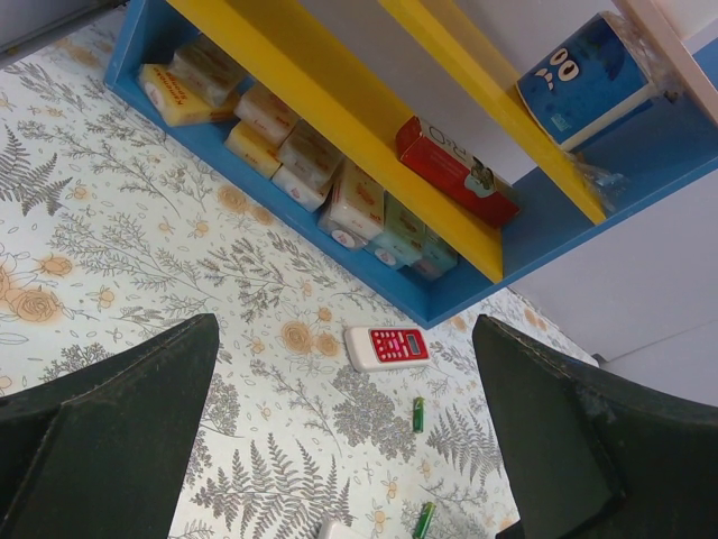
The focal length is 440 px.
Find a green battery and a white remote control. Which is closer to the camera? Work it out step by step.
Green battery: at (430, 508), depth ≈ 46.9 cm
White remote control: at (377, 348), depth ≈ 52.7 cm
Compare the depths: 46.9 < 52.7
Closer to the camera: green battery
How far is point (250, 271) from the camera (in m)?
0.484
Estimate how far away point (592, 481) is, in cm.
7.8
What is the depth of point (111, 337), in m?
0.358
